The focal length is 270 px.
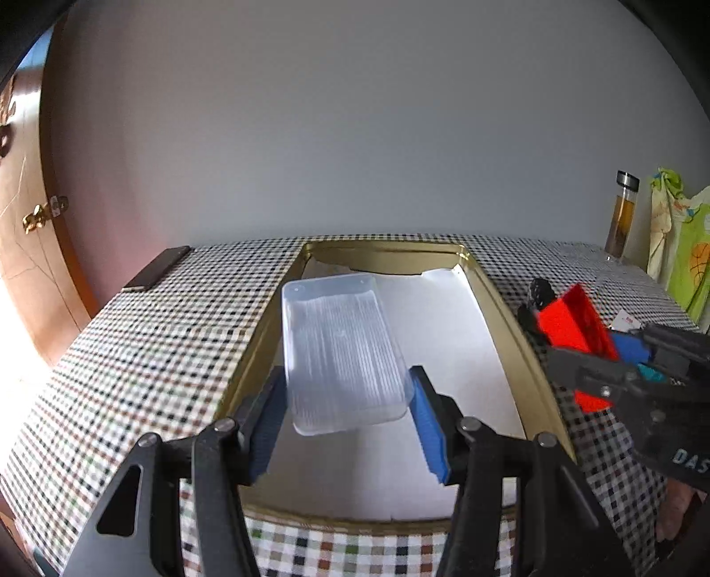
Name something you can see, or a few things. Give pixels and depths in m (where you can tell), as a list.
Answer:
- gold tin tray [504, 311]: 0.194 m
- clear plastic box [344, 351]
- red translucent block [573, 324]: 0.091 m

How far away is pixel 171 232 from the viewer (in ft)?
1.57

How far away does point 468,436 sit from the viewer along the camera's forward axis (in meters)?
0.07

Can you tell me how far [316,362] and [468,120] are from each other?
470 millimetres

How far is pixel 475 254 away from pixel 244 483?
1.388ft

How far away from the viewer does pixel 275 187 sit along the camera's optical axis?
0.44 m

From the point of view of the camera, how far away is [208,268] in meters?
0.39

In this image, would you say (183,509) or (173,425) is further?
(173,425)

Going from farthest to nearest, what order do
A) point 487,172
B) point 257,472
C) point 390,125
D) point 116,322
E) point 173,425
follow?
point 487,172 > point 390,125 > point 116,322 > point 173,425 > point 257,472

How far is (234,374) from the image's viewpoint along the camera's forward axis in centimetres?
15.0

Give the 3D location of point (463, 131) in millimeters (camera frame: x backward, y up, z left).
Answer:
(-365, 294, -201)

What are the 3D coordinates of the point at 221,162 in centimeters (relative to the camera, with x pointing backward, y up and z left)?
(-40.7, 25.5, 22.9)

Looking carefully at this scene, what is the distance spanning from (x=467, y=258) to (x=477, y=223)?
0.764 feet

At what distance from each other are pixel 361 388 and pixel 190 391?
16.9 cm

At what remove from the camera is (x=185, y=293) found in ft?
1.07

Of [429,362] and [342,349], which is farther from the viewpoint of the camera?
[429,362]

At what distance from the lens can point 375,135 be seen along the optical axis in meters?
0.38

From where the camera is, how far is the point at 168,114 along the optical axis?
0.34 metres
